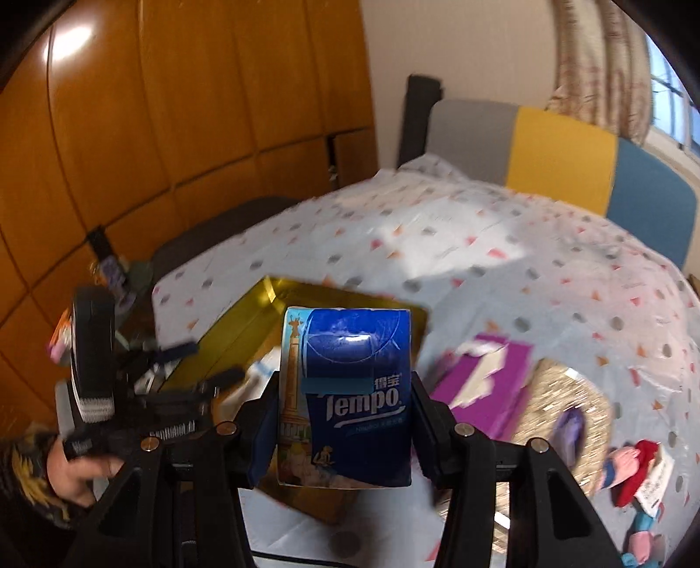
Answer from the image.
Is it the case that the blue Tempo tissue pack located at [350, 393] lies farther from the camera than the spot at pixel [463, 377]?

No

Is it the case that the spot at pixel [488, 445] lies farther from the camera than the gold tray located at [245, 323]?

No

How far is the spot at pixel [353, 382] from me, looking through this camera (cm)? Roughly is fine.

~9 cm

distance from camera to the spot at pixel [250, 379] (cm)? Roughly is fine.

~29 cm

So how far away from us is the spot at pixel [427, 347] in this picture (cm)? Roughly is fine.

~35 cm

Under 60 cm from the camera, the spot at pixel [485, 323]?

Yes

